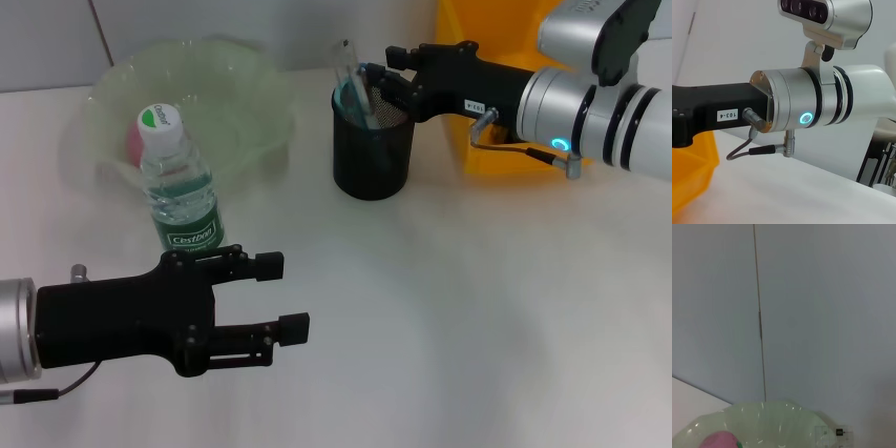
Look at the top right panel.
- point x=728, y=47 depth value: 0.847m
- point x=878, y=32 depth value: 0.775m
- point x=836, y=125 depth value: 0.829m
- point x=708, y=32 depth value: 0.850m
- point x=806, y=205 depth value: 0.648m
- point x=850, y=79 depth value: 0.428m
